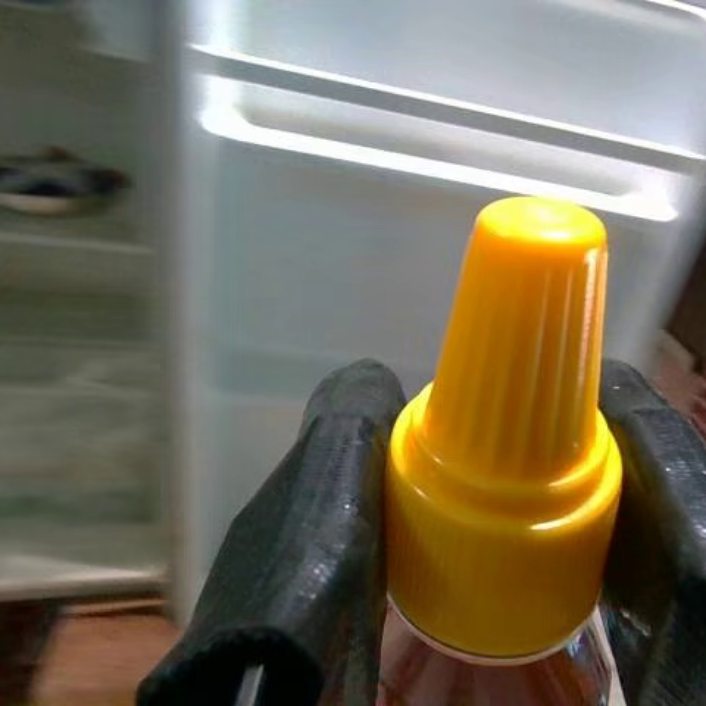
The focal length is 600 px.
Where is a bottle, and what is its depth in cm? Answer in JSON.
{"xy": [502, 443], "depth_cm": 6.3}
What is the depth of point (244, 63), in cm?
37.0
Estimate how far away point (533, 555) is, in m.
0.066
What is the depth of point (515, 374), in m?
0.062
